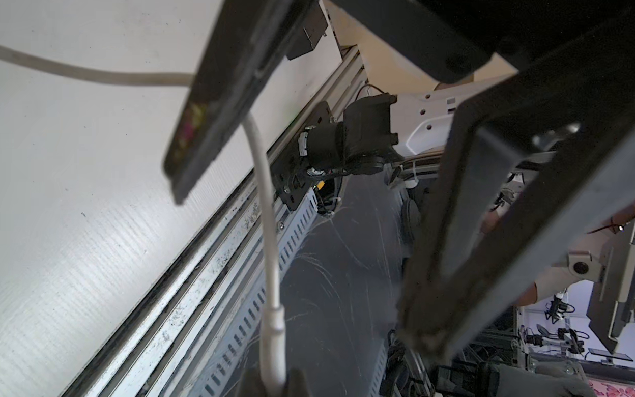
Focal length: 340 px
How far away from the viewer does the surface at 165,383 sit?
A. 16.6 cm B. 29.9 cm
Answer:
B. 29.9 cm
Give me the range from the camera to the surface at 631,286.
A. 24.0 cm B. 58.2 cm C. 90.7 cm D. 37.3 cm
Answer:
B. 58.2 cm
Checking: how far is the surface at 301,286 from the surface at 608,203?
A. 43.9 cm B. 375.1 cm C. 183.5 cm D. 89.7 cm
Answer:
A. 43.9 cm
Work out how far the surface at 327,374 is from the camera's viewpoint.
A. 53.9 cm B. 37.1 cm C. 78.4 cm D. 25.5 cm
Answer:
A. 53.9 cm
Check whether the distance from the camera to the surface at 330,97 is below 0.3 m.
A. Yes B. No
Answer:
B. No
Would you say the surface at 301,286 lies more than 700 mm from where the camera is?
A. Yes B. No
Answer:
B. No
